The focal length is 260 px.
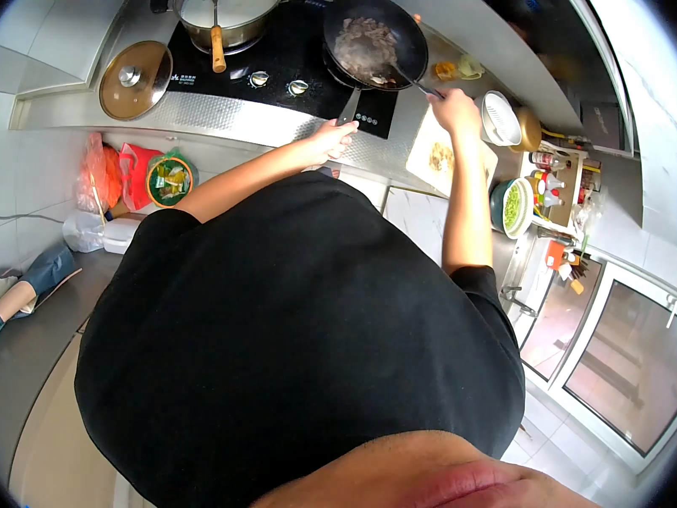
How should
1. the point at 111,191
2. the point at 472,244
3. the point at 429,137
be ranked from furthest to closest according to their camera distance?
the point at 111,191 → the point at 429,137 → the point at 472,244

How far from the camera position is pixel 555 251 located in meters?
1.015

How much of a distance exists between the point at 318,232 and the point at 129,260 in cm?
24.8

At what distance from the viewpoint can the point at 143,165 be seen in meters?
0.885

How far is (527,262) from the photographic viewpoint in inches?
45.44

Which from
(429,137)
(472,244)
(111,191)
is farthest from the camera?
(111,191)

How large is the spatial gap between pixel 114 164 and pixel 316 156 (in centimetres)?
105.4

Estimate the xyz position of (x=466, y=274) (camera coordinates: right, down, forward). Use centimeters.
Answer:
(20.1, 3.3, 37.4)

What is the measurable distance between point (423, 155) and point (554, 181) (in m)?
0.797

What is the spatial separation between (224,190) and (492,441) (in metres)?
0.465

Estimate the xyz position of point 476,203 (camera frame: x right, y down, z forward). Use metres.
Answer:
(0.226, -0.081, 0.379)

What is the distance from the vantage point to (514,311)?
1.164 metres

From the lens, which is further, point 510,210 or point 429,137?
point 510,210

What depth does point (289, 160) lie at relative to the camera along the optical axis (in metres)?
0.431

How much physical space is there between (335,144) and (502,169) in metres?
0.859

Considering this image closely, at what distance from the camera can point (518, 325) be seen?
1165mm

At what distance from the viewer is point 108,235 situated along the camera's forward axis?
2.957 feet

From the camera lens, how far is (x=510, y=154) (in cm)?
91.5

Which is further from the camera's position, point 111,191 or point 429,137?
point 111,191

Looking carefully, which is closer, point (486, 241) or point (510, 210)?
point (486, 241)

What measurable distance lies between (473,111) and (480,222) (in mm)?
203

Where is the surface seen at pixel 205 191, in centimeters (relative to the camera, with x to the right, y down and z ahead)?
(-19.8, -9.2, 34.6)

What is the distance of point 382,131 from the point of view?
2.369 ft
